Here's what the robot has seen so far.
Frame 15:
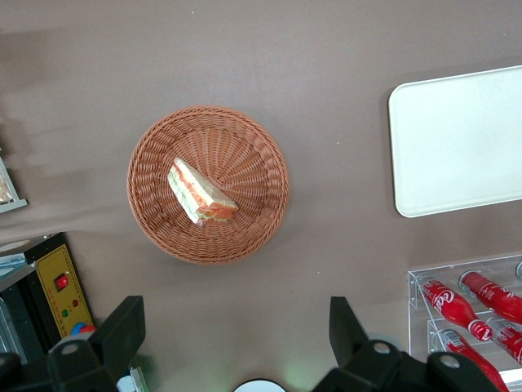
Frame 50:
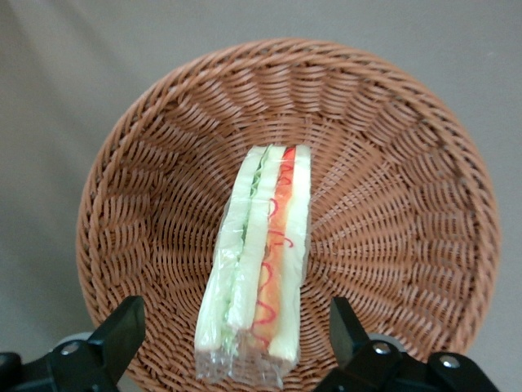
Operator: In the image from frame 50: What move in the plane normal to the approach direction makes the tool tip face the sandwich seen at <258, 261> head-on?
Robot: 1.0 cm right, then 1.8 cm up
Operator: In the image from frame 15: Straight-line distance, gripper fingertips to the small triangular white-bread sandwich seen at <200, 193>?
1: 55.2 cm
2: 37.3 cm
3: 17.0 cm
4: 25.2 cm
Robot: 2
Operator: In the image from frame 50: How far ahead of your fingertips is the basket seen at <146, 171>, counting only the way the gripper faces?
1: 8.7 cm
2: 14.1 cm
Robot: 1
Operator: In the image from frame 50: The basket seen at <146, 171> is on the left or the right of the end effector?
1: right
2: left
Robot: 2
